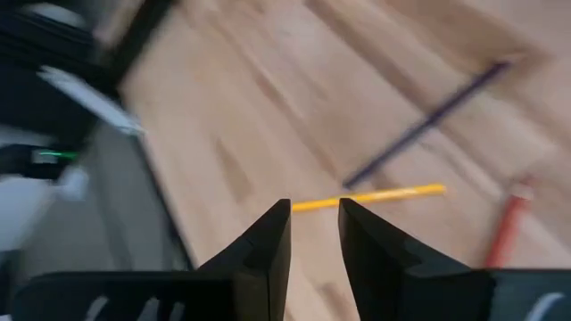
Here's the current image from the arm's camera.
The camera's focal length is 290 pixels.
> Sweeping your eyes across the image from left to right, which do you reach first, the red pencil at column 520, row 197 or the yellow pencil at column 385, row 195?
the yellow pencil
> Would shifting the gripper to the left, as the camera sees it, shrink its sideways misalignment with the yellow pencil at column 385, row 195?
no
